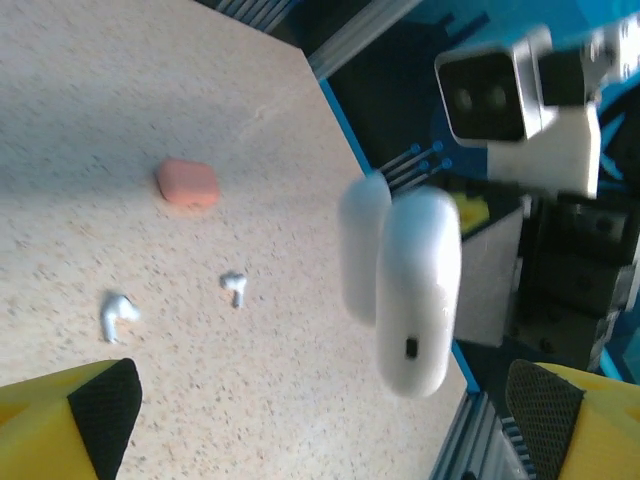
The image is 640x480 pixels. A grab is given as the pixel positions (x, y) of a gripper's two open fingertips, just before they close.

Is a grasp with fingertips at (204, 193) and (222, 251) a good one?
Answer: No

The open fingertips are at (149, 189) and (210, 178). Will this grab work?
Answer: Yes

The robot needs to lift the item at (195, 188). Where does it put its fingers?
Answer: [[183, 156], [196, 223]]

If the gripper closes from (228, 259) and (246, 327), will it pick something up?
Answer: Yes

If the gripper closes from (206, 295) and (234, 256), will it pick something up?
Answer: No

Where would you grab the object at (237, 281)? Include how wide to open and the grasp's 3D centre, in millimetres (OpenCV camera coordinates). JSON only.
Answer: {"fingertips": [[207, 289], [252, 279]], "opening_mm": 57, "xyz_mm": [-83, 42, 365]}

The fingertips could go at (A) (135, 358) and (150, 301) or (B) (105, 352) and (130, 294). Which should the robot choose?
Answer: B

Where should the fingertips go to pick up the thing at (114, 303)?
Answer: [[89, 303], [150, 319]]

